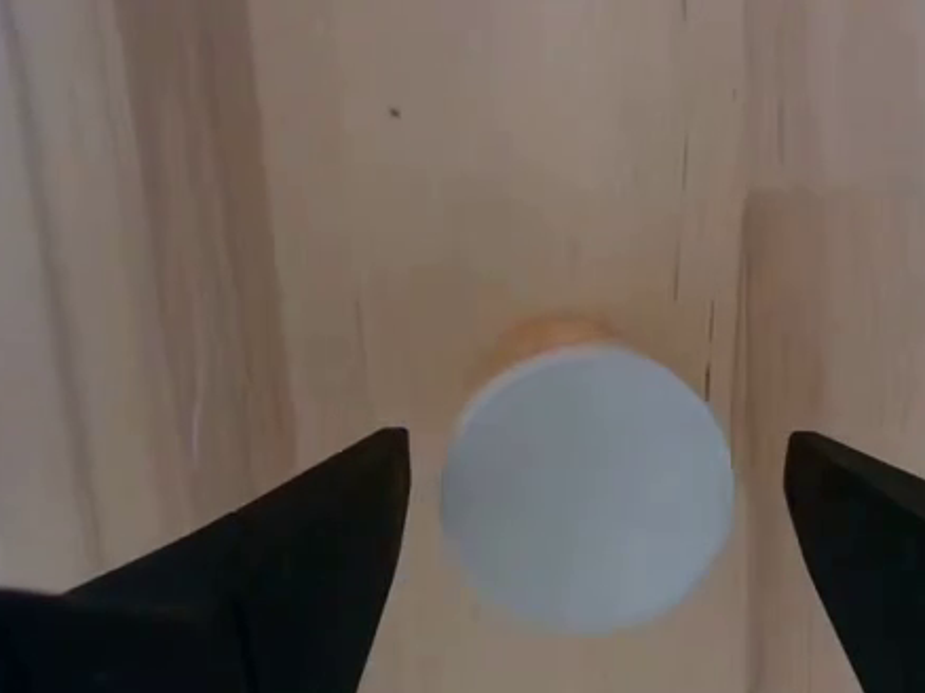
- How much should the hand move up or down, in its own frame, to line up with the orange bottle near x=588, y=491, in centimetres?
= down by 0.4
